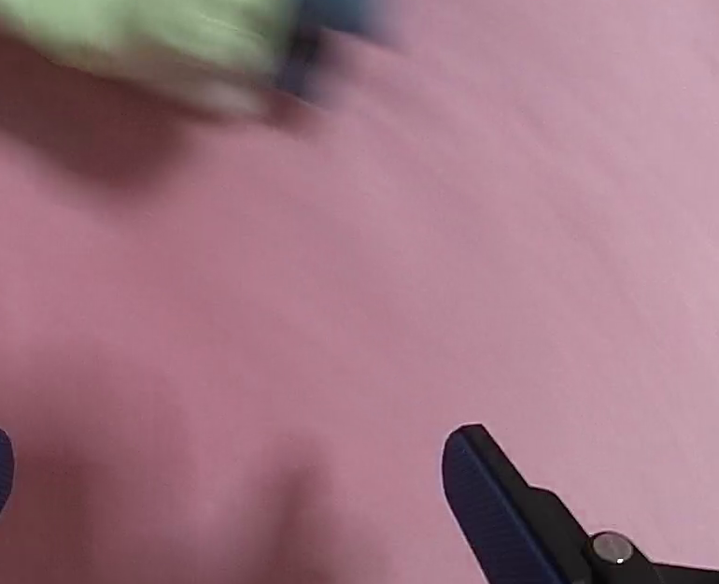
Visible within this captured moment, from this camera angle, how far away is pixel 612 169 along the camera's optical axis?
235mm

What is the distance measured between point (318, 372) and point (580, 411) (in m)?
0.103

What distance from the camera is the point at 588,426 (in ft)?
0.683

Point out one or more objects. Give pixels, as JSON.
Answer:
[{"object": "pink garment", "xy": [524, 234]}]

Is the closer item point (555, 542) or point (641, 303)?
point (555, 542)

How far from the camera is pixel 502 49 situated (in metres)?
0.238

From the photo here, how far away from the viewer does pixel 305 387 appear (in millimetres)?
194

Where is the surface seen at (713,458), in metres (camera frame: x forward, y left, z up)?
(0.214, -0.163, -0.072)

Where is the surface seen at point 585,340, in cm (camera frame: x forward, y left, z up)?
(21.5, -9.1, -1.9)

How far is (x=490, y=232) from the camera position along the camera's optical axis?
0.218 meters

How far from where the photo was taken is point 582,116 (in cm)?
23.8

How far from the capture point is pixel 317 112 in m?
0.215

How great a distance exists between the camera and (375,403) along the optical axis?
198 millimetres

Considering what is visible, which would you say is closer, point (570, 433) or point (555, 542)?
point (555, 542)

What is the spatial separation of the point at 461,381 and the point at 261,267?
82 millimetres

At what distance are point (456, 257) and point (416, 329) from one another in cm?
3.1

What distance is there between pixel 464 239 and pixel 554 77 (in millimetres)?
96
